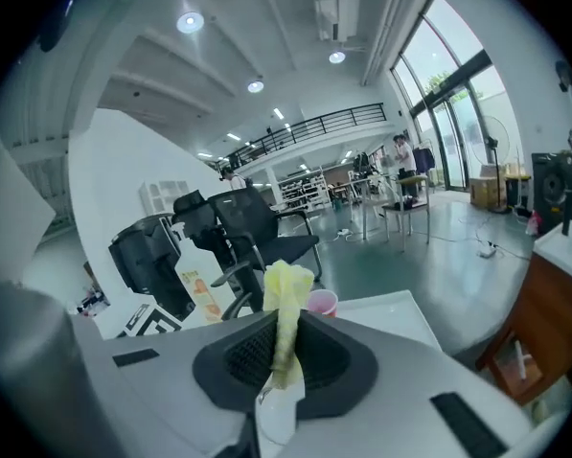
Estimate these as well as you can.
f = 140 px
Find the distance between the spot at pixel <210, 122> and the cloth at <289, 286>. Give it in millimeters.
That's roughly 7491 millimeters.
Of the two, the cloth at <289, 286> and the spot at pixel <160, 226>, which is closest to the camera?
The closer one is the cloth at <289, 286>.
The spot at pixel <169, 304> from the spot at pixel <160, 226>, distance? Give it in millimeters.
I'd say 748 millimeters.
